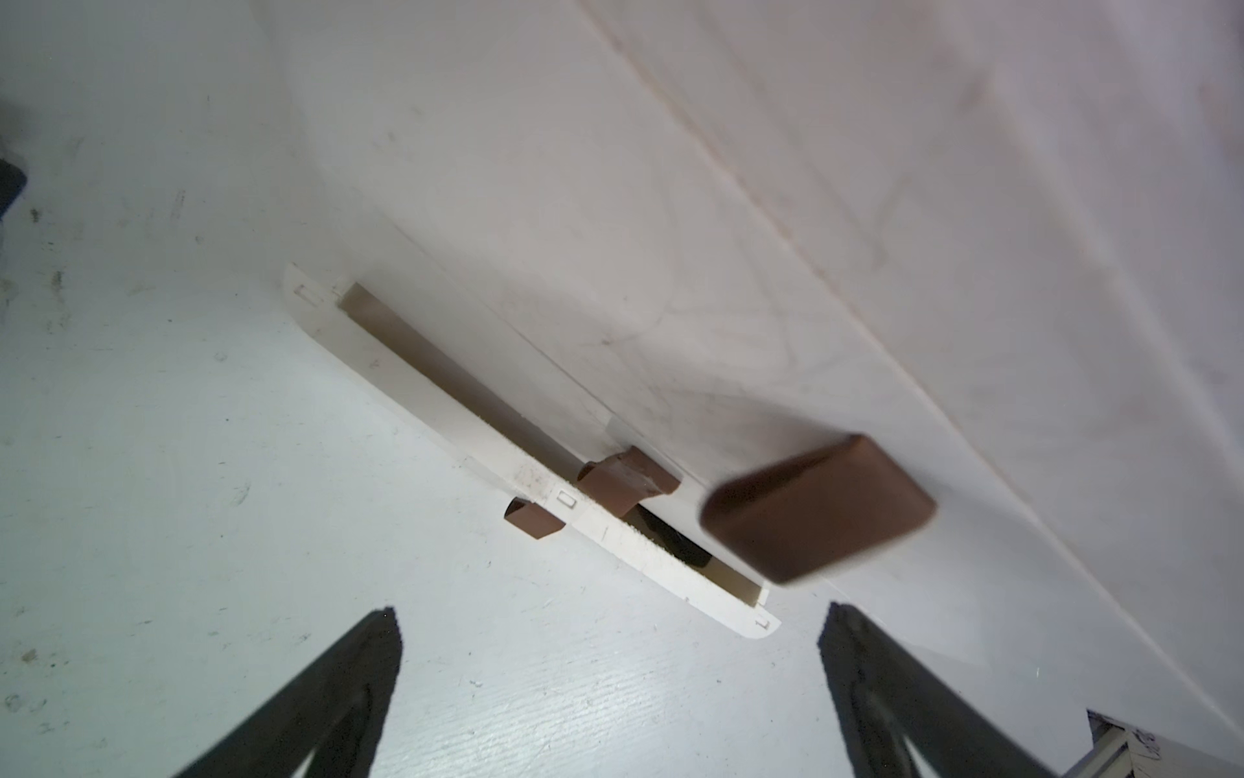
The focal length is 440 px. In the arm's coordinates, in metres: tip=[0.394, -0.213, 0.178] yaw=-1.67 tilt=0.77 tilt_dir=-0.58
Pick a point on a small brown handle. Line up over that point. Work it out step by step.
Small brown handle: at (535, 522)
Where the gripper would land: (492, 537)
Error right in the picture: about 0.014 m
Error up in the picture: about 0.010 m
Picture right, in the arm's axes = (cos(yaw), sin(yaw)) = (cos(-1.67), sin(-1.67)) = (-0.099, -0.995)
Picture up, in the arm's axes = (-sin(yaw), cos(yaw)) = (0.995, -0.099)
Move = error right * picture right + error up * picture up = 0.014 * (-0.099, -0.995) + 0.010 * (0.995, -0.099) = (0.009, -0.015) m
New position = tip + move = (0.394, -0.213) + (0.009, -0.015) = (0.403, -0.228) m
Distance to move = sqrt(0.009^2 + (-0.015)^2) = 0.017 m
Lined up before moving (within 0.02 m)? 0.017 < 0.02, so yes
